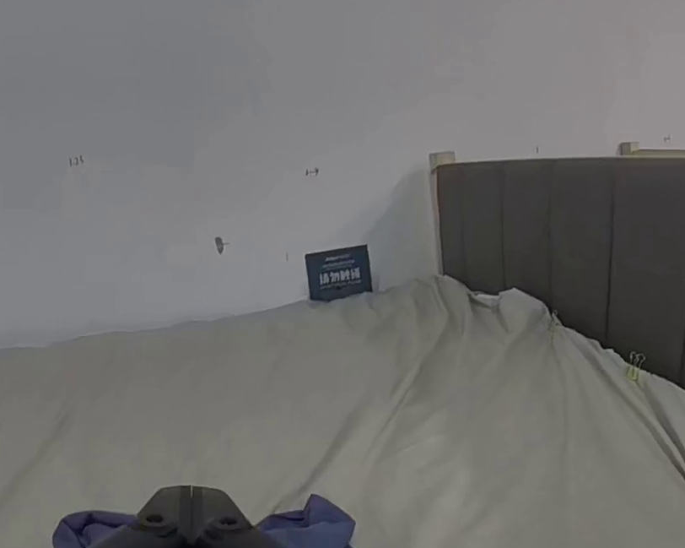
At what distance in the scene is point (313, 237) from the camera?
128.3 centimetres

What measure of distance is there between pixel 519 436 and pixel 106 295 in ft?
3.404

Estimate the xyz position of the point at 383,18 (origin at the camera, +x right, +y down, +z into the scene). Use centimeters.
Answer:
(15.3, -70.7, 124.5)

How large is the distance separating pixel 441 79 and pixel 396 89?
15.0 centimetres

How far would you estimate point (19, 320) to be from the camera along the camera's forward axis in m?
1.079

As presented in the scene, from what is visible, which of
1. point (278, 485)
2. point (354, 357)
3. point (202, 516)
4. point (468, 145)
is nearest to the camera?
point (202, 516)

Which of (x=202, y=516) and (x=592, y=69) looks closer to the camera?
(x=202, y=516)

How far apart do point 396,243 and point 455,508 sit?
96.9 centimetres

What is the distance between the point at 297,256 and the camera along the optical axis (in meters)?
1.278

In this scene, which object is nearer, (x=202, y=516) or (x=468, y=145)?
(x=202, y=516)

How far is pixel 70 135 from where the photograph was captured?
105.1 cm

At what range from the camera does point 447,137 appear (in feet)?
4.438

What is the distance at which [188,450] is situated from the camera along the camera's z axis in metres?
0.552

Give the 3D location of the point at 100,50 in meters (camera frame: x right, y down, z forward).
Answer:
(-0.587, -0.593, 1.037)

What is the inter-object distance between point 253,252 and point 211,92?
432mm

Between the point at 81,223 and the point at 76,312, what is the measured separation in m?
0.245

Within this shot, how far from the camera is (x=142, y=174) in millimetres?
1124

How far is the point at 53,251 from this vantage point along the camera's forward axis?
1.083 m

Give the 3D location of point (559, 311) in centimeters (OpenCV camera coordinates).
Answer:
(38.1, 6.0, 79.6)

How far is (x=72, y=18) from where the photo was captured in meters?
0.997

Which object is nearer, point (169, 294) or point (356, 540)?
point (356, 540)

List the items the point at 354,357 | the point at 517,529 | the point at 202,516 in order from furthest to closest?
the point at 354,357, the point at 517,529, the point at 202,516

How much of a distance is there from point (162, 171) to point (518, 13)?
3.988 feet
